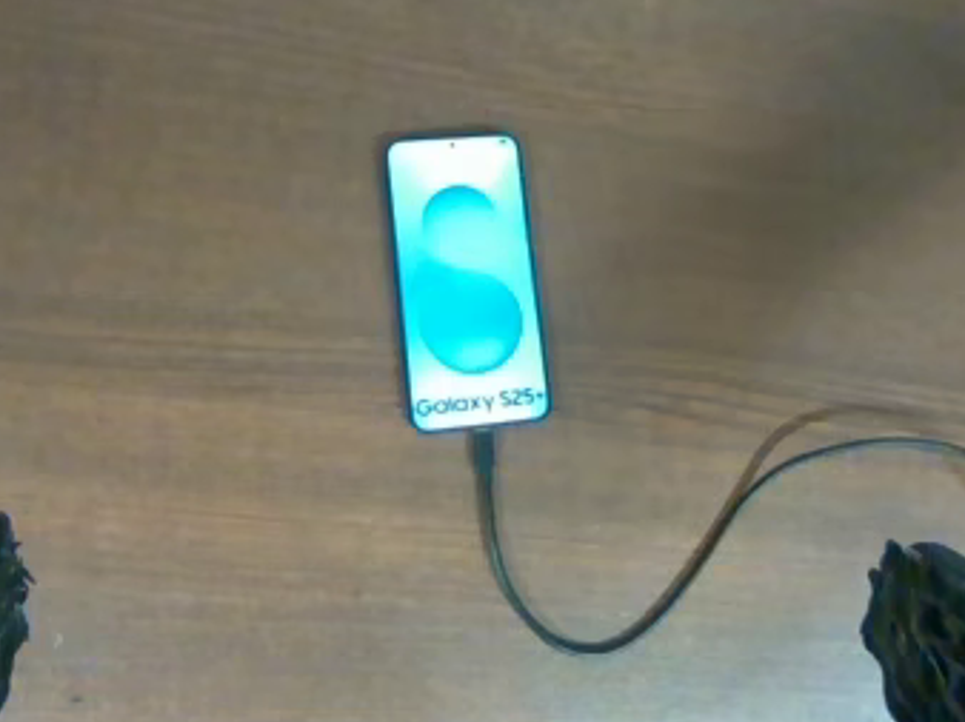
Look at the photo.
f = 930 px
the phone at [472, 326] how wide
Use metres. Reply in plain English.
The physical width of the phone at [472, 326] comes out to 0.075 m.
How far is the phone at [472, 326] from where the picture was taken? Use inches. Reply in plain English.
The phone at [472, 326] lies at roughly 19.5 in from the camera.
